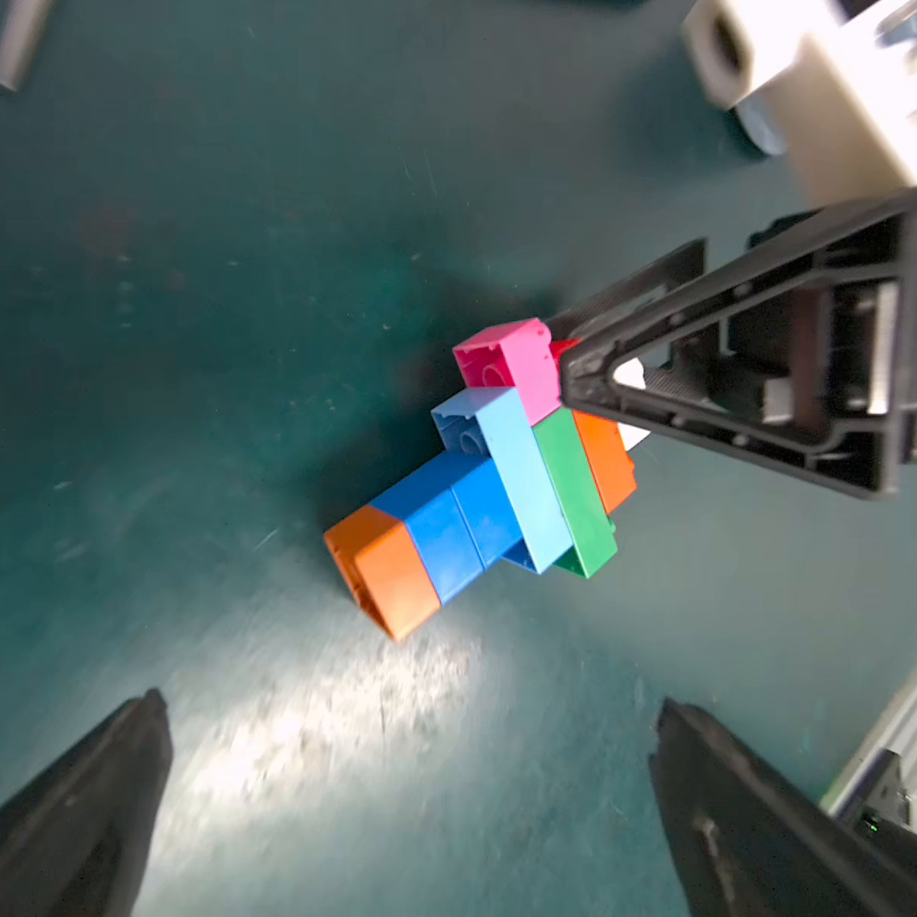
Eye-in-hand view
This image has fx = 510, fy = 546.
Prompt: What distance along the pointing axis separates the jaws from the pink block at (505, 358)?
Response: 11 centimetres

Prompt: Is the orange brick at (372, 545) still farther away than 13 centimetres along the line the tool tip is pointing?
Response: no

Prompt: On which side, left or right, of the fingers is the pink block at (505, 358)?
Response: right

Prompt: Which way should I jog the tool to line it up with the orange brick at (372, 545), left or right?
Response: left

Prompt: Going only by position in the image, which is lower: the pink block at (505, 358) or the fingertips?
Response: the fingertips

